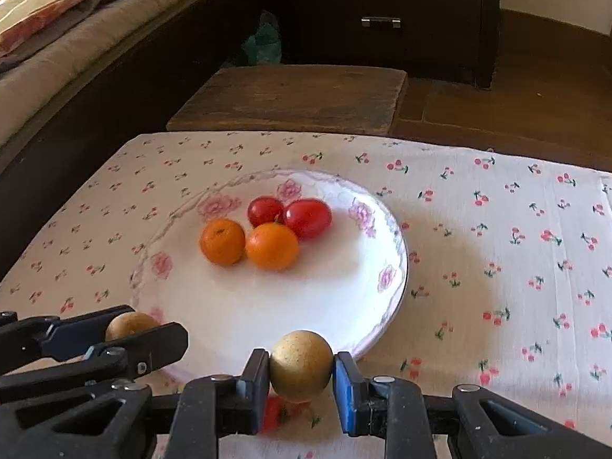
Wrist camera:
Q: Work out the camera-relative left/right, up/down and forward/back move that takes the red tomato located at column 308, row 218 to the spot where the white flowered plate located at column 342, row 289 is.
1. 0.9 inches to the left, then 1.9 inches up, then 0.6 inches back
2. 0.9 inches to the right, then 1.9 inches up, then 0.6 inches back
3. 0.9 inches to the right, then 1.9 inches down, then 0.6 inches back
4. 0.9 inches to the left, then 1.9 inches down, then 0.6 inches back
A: 3
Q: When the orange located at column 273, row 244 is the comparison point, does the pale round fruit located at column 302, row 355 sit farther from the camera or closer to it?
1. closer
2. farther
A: 1
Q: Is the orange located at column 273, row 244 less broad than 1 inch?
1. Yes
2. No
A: 2
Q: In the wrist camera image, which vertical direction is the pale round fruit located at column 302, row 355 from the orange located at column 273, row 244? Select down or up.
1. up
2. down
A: 2
